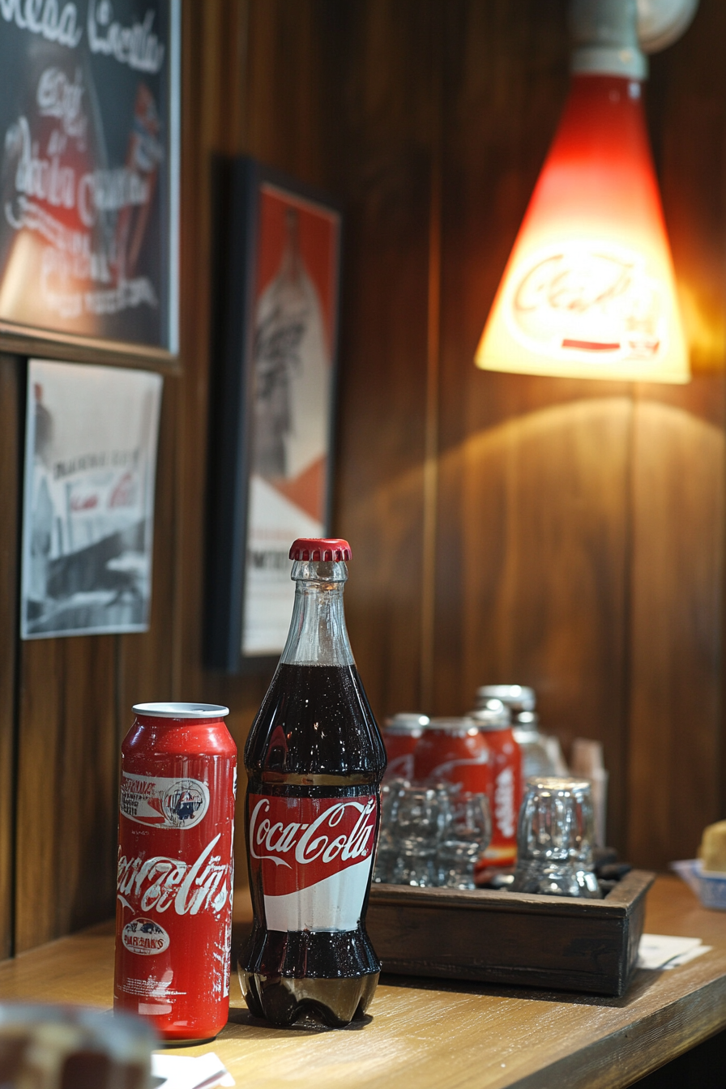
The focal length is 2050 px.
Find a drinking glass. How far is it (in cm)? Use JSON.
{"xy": [557, 839], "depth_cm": 129.9}
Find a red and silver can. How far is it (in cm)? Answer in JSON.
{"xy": [175, 870], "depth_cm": 111.7}
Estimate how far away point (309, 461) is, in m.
1.704
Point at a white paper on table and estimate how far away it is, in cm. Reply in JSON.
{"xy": [666, 950], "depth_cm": 136.0}
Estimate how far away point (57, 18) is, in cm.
137.1
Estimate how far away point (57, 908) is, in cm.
140.5
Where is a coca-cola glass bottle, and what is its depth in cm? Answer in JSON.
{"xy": [311, 813], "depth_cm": 115.4}
